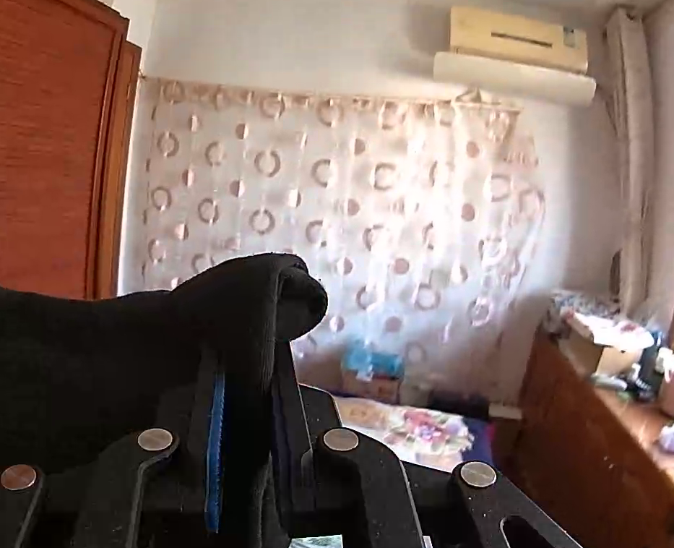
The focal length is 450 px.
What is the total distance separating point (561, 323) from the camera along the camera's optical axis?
194.0cm

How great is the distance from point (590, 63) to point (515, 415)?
1.871 m

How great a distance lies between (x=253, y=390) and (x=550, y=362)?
214.6cm

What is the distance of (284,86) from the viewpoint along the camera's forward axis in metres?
2.225

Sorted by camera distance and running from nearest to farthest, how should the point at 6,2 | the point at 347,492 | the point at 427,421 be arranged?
the point at 347,492, the point at 6,2, the point at 427,421

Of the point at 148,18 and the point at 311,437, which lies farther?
the point at 148,18

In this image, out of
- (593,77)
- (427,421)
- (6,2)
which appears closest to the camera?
(6,2)

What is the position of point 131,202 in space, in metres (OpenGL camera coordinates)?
(-1.189, 0.416, -2.413)

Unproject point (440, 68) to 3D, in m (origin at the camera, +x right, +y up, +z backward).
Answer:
(0.535, 0.966, -1.985)

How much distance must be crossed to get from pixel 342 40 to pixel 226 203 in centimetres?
108.0

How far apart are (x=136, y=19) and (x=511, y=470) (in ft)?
10.343

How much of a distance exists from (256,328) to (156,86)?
2.629 metres

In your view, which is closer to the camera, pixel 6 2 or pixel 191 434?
pixel 191 434

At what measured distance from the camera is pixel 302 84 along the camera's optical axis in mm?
2214

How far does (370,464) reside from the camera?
0.232 feet

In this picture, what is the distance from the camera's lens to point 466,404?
219.3 cm

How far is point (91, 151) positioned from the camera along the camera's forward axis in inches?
53.58

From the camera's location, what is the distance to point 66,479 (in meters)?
0.062

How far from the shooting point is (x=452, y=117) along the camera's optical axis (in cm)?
214.2

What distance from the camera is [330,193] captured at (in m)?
2.279

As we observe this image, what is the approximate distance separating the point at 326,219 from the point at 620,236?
1.596m

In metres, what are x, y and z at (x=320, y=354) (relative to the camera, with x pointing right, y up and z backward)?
(-0.082, -0.431, -2.405)

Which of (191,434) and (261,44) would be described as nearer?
(191,434)
